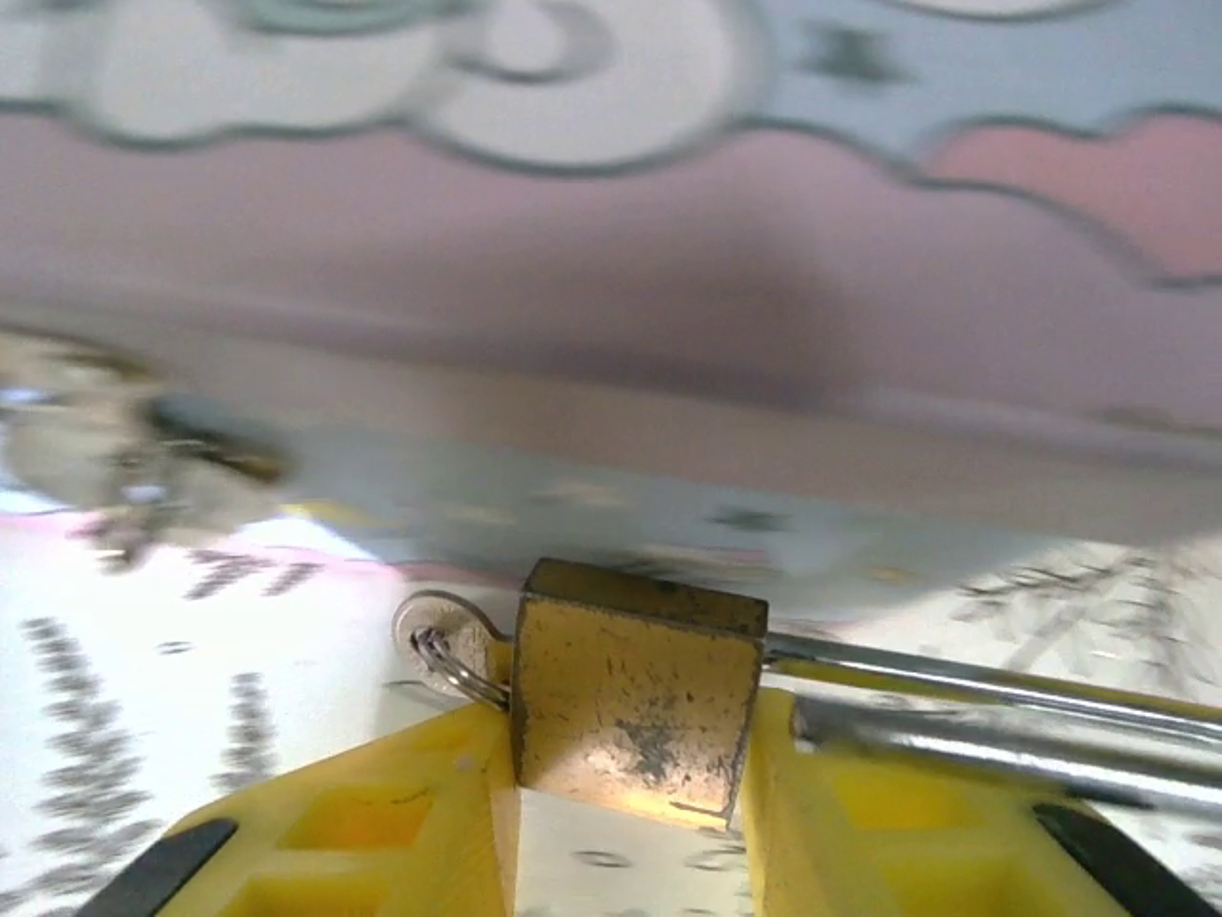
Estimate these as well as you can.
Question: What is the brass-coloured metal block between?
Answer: the yellow gripper fingers

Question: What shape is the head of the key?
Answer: round

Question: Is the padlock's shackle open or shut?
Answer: The shackle is open.

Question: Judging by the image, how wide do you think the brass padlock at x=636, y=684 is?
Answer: 2.8 cm

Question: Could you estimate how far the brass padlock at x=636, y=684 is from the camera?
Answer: 8.3 cm

